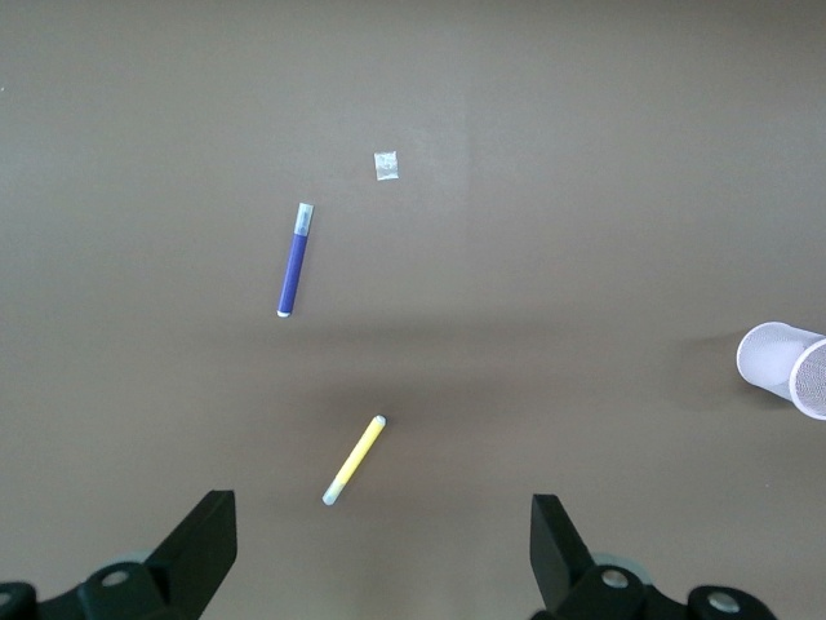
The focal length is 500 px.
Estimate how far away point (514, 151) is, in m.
0.559
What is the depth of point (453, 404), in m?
0.611
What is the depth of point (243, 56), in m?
0.536
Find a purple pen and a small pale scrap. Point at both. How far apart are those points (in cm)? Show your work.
Purple pen: at (305, 209), depth ~ 56.4 cm
Small pale scrap: at (385, 160), depth ~ 55.8 cm
Gap in the image plane ~ 10.5 cm
Depth gap = 56.4 - 55.8 = 0.6 cm
Distance = sqrt(gap in the image plane**2 + depth gap**2) = sqrt(10.5**2 + 0.6**2) = 10.5 cm
